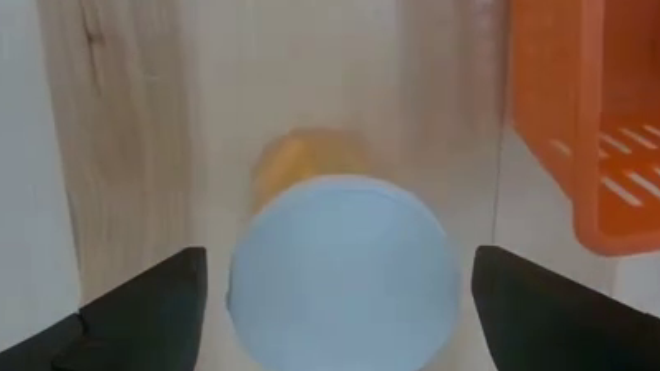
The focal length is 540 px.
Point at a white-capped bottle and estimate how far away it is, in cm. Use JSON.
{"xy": [337, 279], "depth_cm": 9.9}
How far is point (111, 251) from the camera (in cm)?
16.7
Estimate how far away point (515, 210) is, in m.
0.170
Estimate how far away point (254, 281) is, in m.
0.098
